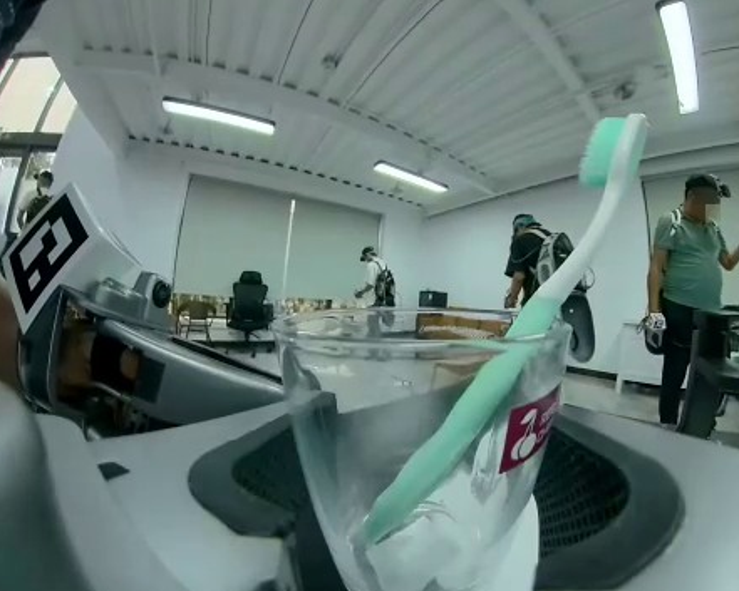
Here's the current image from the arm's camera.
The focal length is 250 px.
The spot at pixel (480, 138) sits two hundred fifty-two centimetres from the camera.
In camera coordinates, the spot at pixel (540, 161) has a depth of two hundred sixty-nine centimetres.
The spot at pixel (537, 84) is at a depth of one hundred fifty-one centimetres.
The picture puts the spot at pixel (513, 91) at a depth of one hundred sixty-eight centimetres.
Going straight from the spot at pixel (480, 138) to the spot at pixel (537, 84) covers one hundred three centimetres.
From where the picture was taken, the spot at pixel (523, 144) is about two hundred forty-four centimetres away.
The camera is separated from the spot at pixel (421, 188) by four hundred thirty-two centimetres.
